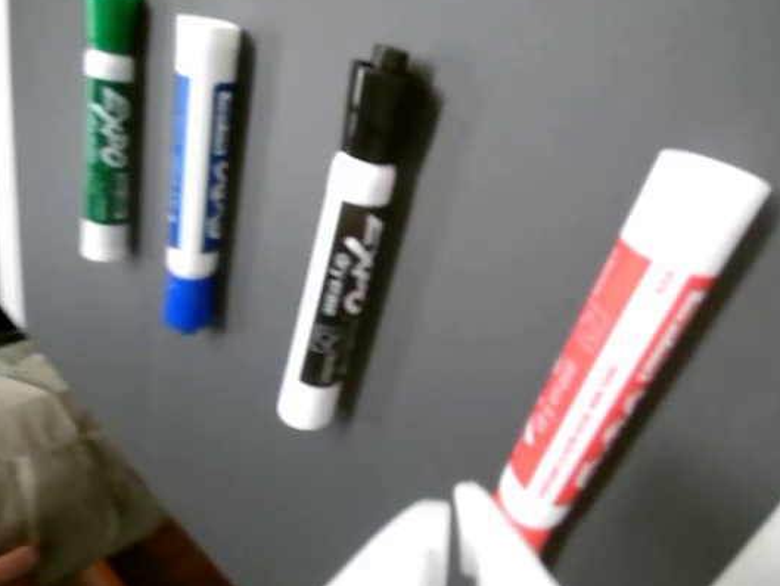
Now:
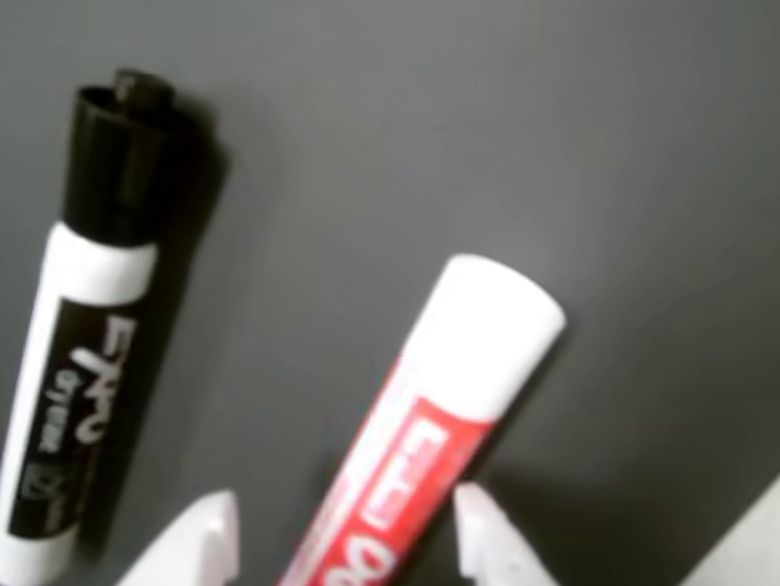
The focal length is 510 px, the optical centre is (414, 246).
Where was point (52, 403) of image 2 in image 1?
[332, 278]
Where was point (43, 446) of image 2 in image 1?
[325, 311]
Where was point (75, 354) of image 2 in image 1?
[348, 242]
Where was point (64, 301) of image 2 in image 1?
[342, 203]
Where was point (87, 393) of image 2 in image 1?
[353, 272]
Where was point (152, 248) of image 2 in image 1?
[393, 169]
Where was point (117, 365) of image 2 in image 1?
[371, 255]
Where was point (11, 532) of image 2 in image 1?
[300, 379]
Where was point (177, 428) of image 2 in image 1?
[408, 308]
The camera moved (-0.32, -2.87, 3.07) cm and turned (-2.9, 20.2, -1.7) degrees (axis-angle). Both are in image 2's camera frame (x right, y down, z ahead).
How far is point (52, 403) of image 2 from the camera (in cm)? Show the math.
In image 1: (332, 278)
Lens distortion: small
Without the rotation = (332, 278) rotated by (2.9, -20.2, 1.7) degrees = (127, 249)
Disparity in y = 249 − 403 = -154 px
Pixels from centre = 249 − 246 = 3 px
Depth = (focal length × move down − pixels from centre × move ahead) ÷ disparity = (510 × (-2.87) − 3 × 3.07) ÷ (-154) = (-1463.7 − 9.21) ÷ (-154) = -1472.91 ÷ (-154) = 9.6 cm
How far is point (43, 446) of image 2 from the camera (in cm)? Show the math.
In image 1: (325, 311)
Lens distortion: small
Without the rotation = (325, 311) rotated by (2.9, -20.2, 1.7) degrees = (118, 286)
Disparity in y = 286 − 446 = -160 px
Pixels from centre = 286 − 246 = 40 px
Depth = (focal length × move down − pixels from centre × move ahead) ÷ disparity = (510 × (-2.87) − 40 × 3.07) ÷ (-160) = (-1463.7 − 122.8) ÷ (-160) = -1586.5 ÷ (-160) = 9.9 cm
